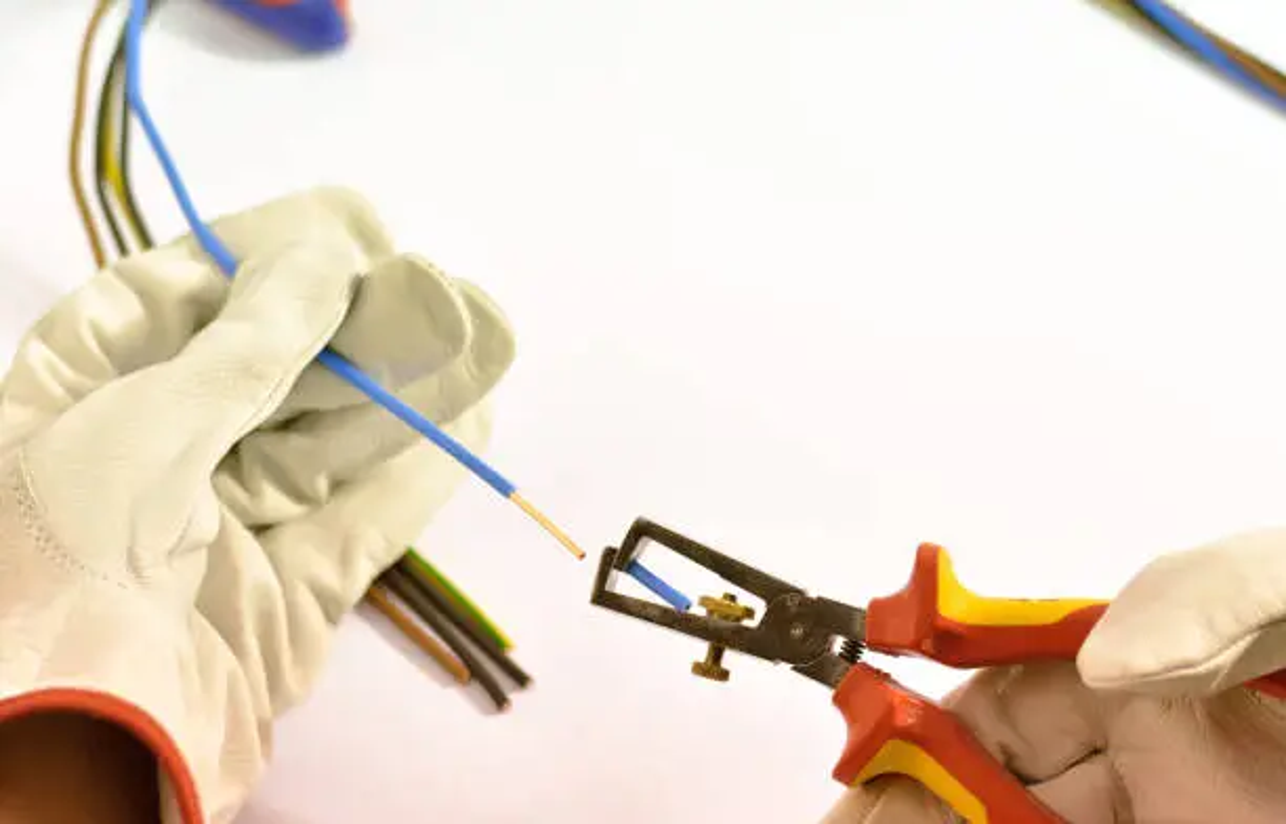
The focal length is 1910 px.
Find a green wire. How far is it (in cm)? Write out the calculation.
Location: (459, 598)
Edges: (406, 549), (511, 648)
Span in pixels = sqrt((511 - 406)**2 + (648 - 549)**2) = 144 px
Actual span ~ 3.8 cm
Distance from the camera = focal length * actual span / span in pixels = 1910 * 3.8 / 144 = 50.4 cm
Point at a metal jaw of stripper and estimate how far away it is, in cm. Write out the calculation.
Location: (723, 621)
Edges: (599, 560), (860, 654)
Span in pixels = sqrt((860 - 599)**2 + (654 - 560)**2) = 277 px
Actual span ~ 6.1 cm
Distance from the camera = focal length * actual span / span in pixels = 1910 * 6.1 / 277 = 42.1 cm
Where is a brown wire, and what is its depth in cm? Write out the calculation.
Location: (417, 633)
Edges: (370, 589), (469, 680)
Span in pixels = sqrt((469 - 370)**2 + (680 - 589)**2) = 134 px
Actual span ~ 3.5 cm
Distance from the camera = focal length * actual span / span in pixels = 1910 * 3.5 / 134 = 49.9 cm
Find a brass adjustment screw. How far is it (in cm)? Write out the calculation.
Location: (715, 650)
Edges: (707, 677), (730, 593)
Span in pixels = sqrt((730 - 707)**2 + (677 - 593)**2) = 87 px
Actual span ~ 1.9 cm
Distance from the camera = focal length * actual span / span in pixels = 1910 * 1.9 / 87 = 41.7 cm
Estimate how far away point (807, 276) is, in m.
0.563
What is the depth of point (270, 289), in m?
0.458
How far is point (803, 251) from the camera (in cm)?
56.8
